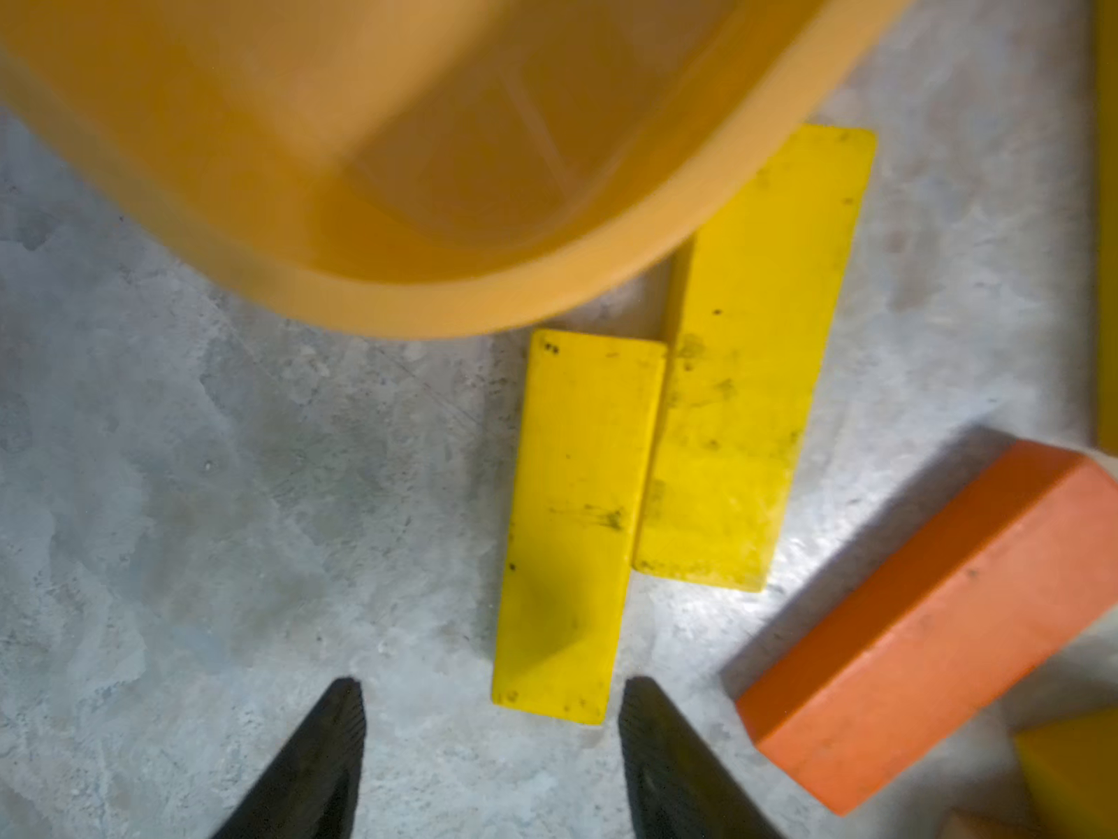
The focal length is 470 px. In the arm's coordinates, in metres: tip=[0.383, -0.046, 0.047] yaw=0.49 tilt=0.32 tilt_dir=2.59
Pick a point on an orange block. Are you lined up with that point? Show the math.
Orange block: at (954, 617)
Spot straight below the gripper: (505, 628)
Gap right in the picture ≈ 0.096 m
Gap up in the picture ≈ 0.010 m
Picture right, in the arm's axes = (cos(yaw), sin(yaw)) = (cos(0.49), sin(0.49)) = (0.882, 0.471)
Picture up, in the arm's axes = (-sin(yaw), cos(yaw)) = (-0.471, 0.882)
Move = gap right * picture right + gap up * picture up = 0.096 * (0.882, 0.471) + 0.010 * (-0.471, 0.882) = (0.080, 0.054) m
Target = tip + move = (0.383, -0.046) + (0.080, 0.054) = (0.463, 0.008) m
Distance to move = sqrt(0.080^2 + 0.054^2) = 0.097 m
Lined up (within 0.02 m)? 0.097 >= 0.02, so no
